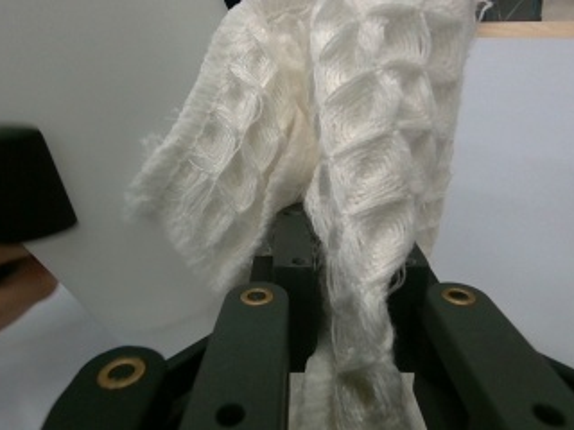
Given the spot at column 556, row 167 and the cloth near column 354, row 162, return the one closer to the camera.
The cloth near column 354, row 162.

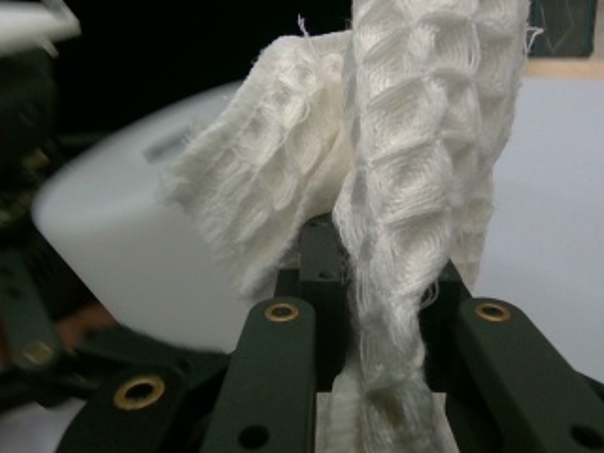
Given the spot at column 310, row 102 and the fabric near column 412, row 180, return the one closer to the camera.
The fabric near column 412, row 180.

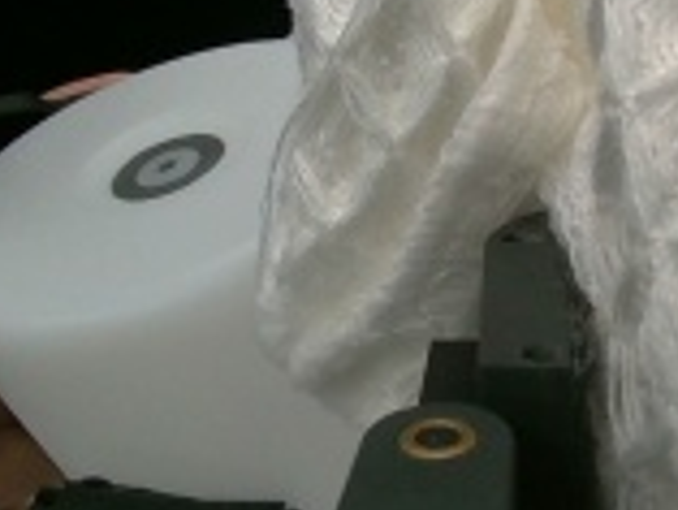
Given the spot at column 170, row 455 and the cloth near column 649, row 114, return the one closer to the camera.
The cloth near column 649, row 114.

